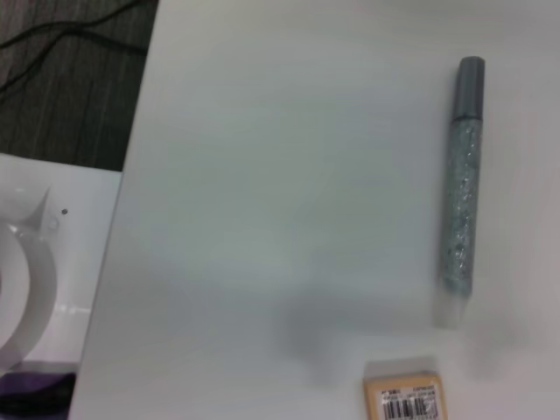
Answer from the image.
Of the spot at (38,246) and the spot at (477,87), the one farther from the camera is the spot at (38,246).
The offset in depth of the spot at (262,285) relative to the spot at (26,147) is -0.830 m.
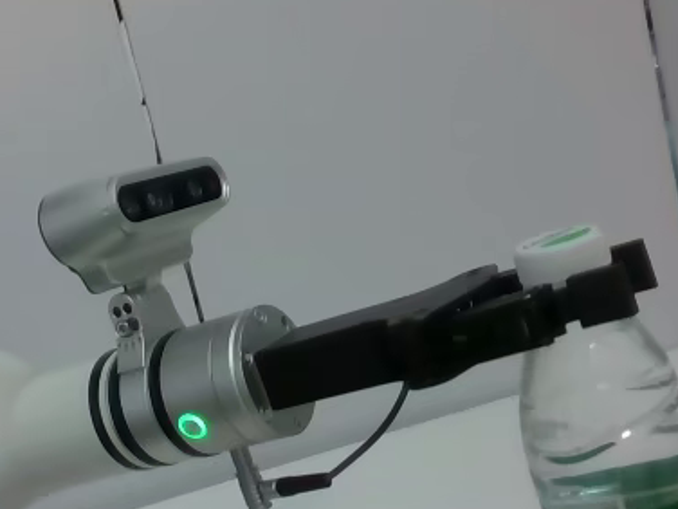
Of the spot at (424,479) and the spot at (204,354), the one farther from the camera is the spot at (424,479).
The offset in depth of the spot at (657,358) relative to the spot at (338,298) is -0.472 m.
